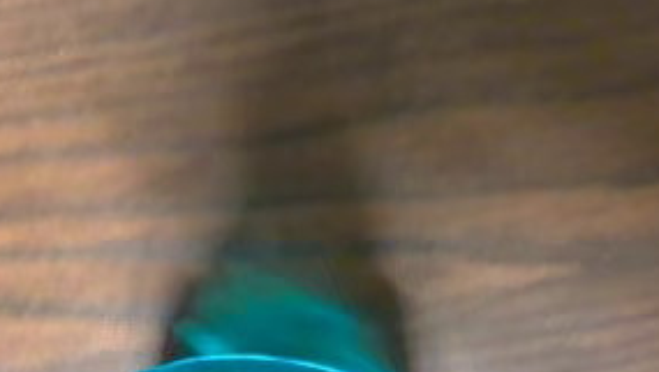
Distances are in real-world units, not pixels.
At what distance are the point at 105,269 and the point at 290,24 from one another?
9.0 centimetres

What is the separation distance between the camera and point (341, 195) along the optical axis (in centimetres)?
21.6

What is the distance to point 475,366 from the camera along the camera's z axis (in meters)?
0.211

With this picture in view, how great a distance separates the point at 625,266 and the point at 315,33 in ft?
0.355

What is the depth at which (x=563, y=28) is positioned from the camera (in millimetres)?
224

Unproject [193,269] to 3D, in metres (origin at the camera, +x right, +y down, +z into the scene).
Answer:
(-0.040, 0.024, 0.212)

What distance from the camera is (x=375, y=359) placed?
8.28 inches

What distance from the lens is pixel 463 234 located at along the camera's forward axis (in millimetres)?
215

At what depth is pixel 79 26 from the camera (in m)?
0.221

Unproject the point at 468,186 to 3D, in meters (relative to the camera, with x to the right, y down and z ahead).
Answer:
(0.038, 0.000, 0.217)

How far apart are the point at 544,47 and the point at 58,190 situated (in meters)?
0.146

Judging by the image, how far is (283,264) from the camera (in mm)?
213

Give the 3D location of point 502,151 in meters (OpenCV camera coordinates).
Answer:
(0.048, -0.010, 0.219)

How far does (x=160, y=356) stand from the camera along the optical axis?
0.210 m

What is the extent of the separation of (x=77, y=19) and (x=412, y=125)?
10.5 cm

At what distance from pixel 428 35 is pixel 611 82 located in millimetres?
52

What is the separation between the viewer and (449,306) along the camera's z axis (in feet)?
0.698

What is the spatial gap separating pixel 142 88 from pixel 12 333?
8.2 centimetres
